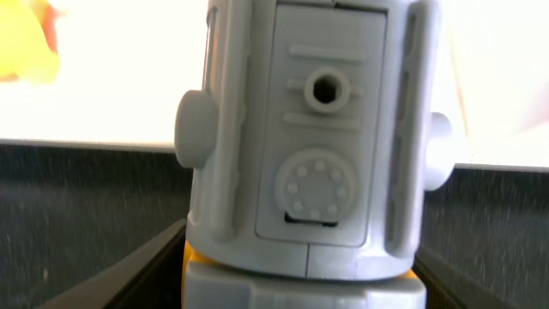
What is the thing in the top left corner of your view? It is a blurry yellow object with a reddish-orange edge, too out of focus to identify for certain.
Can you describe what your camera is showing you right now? A grey plastic object with moulded details, including a raised ring and a dotted dial shape, fills the middle of the view. Behind it is a dark speckled surface, with a bright, washed-out area above. A blurry yellow object with a bit of red shows at the upper left, and dark parts that look like gripper fingers are at the bottom.
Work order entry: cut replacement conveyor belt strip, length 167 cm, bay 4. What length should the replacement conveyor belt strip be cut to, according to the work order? The strip should be cut to 167 cm.
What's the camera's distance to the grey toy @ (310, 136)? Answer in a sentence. It's about 5.6 centimeters away.
